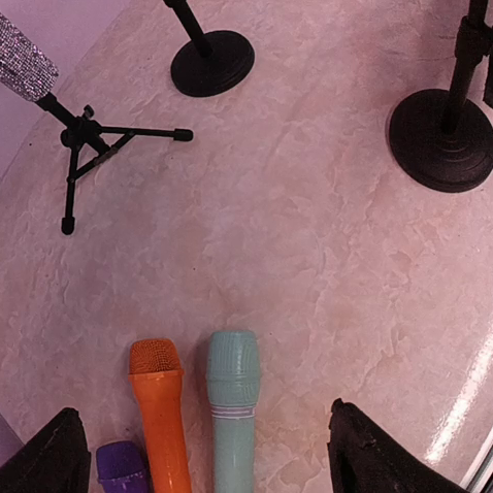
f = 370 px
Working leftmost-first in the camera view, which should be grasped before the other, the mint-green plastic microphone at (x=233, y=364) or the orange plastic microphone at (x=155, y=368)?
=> The orange plastic microphone
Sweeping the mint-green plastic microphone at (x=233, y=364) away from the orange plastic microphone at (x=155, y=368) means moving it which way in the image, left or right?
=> Right
